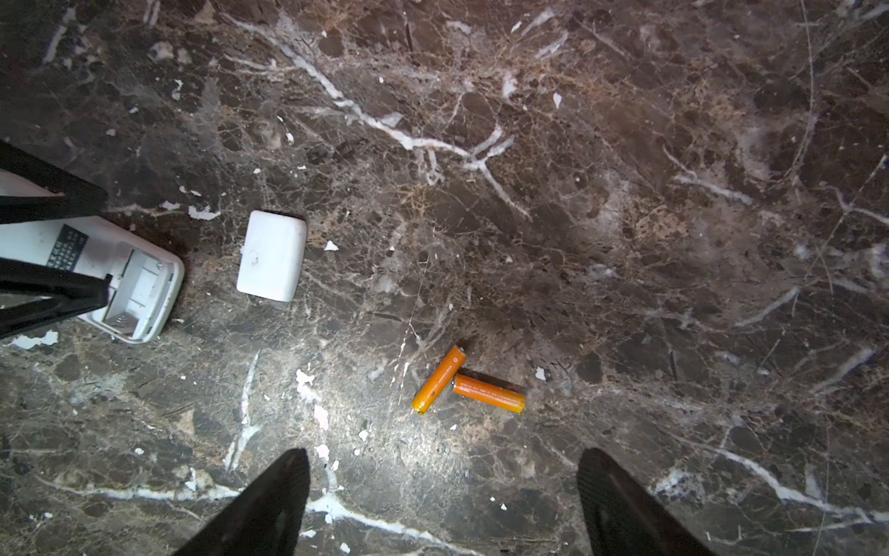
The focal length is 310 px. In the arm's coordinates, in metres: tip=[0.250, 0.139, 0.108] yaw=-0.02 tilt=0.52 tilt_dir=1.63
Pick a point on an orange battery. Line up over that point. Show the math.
Orange battery: at (473, 388)
Going straight down, the gripper lands at: (444, 389)
Offset right in the picture ~ 0.017 m
Offset up in the picture ~ 0.000 m
Picture right, in the arm's axes = (cos(yaw), sin(yaw)) = (cos(-0.02), sin(-0.02)) = (1.000, -0.020)
Picture up, in the arm's axes = (-sin(yaw), cos(yaw)) = (0.020, 1.000)
Move = offset right * picture right + offset up * picture up = 0.017 * (1.000, -0.020) + 0.000 * (0.020, 1.000) = (0.017, 0.000) m
New position = tip + move = (0.250, 0.139) + (0.017, 0.000) = (0.267, 0.139) m
Length of the move = sqrt(0.017**2 + 0.000**2) = 0.017 m
Already lined up (within 0.02 m)? 0.017 < 0.02, so yes
